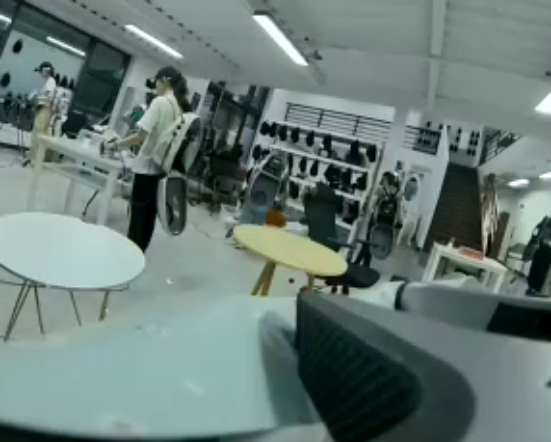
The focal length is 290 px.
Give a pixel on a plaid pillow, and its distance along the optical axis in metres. I don't see any plaid pillow in this image.
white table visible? yes
